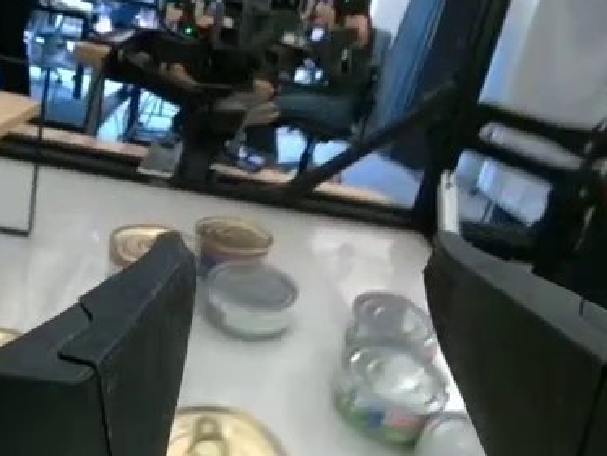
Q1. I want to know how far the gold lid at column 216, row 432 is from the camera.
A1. ~30.5 centimeters.

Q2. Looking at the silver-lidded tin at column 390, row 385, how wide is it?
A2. ~7.2 centimeters.

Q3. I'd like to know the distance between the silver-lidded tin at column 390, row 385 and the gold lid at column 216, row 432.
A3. ~15.6 centimeters.

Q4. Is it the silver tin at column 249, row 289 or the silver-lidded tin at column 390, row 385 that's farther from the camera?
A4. The silver tin.

